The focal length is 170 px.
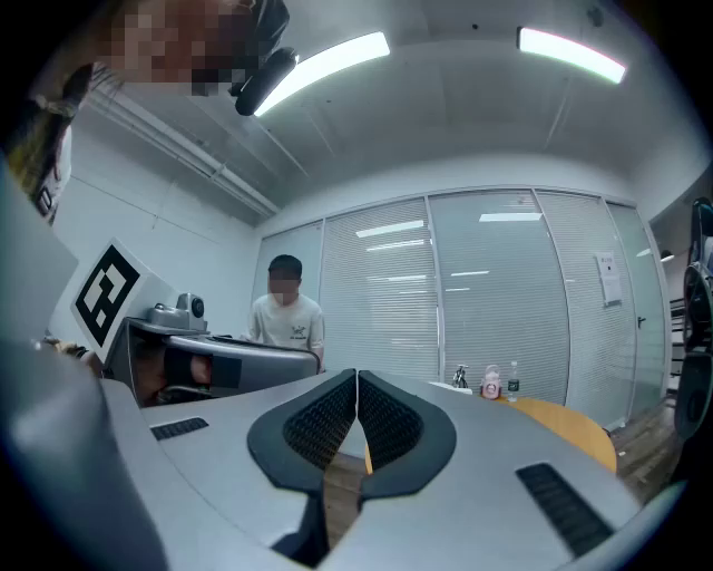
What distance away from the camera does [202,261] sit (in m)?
1.44

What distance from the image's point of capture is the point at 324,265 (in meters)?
1.56

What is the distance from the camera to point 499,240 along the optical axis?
105.3 cm

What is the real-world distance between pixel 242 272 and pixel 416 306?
2035 millimetres

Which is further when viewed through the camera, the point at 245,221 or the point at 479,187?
the point at 245,221

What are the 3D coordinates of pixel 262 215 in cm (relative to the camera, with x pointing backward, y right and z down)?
(-217.9, -141.7, -102.6)

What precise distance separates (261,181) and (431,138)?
244.2 centimetres

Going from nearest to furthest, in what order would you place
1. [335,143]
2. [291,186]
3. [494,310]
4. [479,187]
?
[494,310] → [479,187] → [335,143] → [291,186]

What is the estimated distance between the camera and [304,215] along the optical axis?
1829mm

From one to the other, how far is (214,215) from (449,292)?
2.62 meters

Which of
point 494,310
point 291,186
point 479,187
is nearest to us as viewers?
point 494,310

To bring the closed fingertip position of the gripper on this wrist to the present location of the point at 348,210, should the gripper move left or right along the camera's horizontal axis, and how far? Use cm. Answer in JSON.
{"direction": "left", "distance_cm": 9.7}

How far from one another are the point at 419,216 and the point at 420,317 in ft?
2.77

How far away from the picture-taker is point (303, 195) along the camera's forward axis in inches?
76.32

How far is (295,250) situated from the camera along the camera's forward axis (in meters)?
1.75

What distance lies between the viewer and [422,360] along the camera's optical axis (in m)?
1.10

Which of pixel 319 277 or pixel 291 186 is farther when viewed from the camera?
pixel 291 186

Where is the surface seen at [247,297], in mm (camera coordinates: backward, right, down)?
(-1887, -1389, 148)

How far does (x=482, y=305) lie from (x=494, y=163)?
1.43m

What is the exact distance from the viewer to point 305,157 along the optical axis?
2064mm

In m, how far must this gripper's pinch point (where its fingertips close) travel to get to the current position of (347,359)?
1.30

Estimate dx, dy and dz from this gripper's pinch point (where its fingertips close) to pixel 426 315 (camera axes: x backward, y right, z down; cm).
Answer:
(-105.7, 49.8, 16.3)

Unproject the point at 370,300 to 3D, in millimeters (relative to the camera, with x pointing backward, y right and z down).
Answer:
(-1333, 95, 121)

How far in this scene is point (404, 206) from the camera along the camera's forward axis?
4.641 ft

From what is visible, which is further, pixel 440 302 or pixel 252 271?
pixel 252 271

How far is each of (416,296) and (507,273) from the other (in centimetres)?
71.3

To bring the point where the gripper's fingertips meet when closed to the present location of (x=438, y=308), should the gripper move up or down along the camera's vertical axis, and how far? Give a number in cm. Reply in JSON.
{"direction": "down", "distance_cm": 11.3}
